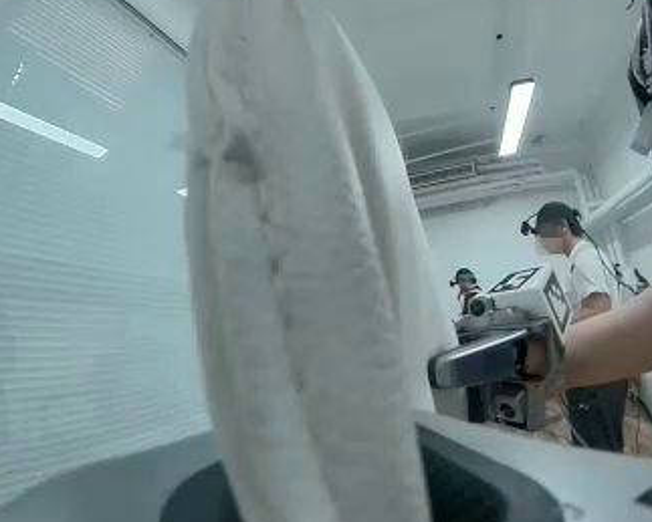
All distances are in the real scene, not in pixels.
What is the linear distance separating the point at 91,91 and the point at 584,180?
174.99 inches

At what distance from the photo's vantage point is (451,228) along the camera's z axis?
136.71 inches

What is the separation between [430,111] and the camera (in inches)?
105.15

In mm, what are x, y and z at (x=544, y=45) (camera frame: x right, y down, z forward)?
(1754, -1785, 1812)

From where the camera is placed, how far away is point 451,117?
2722 millimetres

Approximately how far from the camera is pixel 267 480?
0.064 m

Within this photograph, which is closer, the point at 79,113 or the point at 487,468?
the point at 487,468

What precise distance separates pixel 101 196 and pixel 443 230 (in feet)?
11.300

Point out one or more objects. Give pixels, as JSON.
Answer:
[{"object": "cushion", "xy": [309, 408]}]

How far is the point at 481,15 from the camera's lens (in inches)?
66.47

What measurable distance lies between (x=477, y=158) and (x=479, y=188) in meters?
0.377

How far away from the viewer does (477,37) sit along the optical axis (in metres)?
1.871

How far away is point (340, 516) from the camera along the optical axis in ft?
0.205

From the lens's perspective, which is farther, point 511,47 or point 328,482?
point 511,47

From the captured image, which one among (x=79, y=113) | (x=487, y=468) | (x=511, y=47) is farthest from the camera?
(x=511, y=47)

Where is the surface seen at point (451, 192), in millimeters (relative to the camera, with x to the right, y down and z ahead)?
(1477, -819, 3376)

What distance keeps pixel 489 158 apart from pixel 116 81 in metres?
3.632

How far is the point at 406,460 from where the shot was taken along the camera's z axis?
0.208 feet
